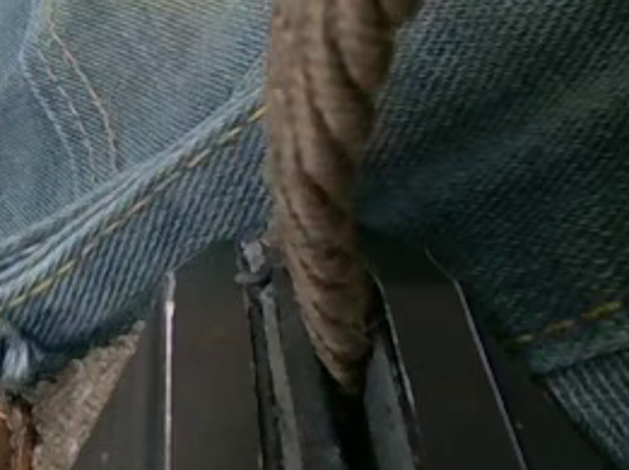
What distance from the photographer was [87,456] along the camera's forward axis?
0.220ft

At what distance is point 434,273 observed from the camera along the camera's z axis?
80 millimetres

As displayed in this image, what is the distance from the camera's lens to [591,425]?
0.274 ft

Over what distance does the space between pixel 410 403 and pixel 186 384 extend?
0.052 feet

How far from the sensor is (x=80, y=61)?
16.4 cm

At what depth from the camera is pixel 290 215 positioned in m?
0.072

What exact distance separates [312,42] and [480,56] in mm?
32

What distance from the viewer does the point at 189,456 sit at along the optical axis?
0.203 feet

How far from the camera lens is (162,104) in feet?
0.473

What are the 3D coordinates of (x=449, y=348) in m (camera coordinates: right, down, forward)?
(0.010, 0.008, 0.071)

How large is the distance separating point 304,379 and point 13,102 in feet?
0.420

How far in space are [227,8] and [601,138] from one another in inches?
2.75

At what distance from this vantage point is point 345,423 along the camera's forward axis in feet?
0.237

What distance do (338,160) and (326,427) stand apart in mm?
19

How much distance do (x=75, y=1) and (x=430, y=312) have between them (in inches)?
4.60

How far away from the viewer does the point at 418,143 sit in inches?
3.81

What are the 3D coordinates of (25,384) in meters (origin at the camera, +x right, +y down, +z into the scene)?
(-0.039, 0.020, 0.124)

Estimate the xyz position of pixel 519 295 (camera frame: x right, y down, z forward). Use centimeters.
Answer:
(1.8, 0.5, 8.9)
